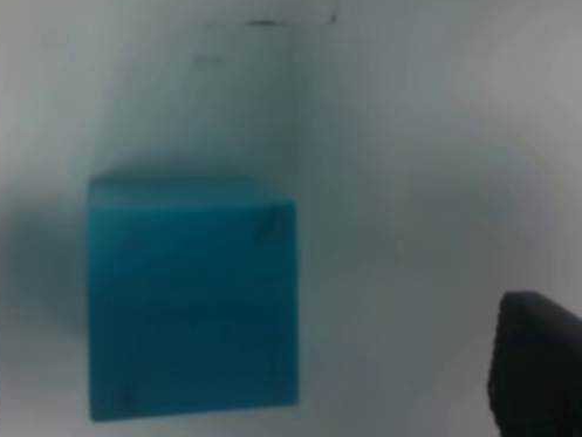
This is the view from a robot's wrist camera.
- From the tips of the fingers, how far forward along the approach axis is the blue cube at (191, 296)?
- 0.7 centimetres
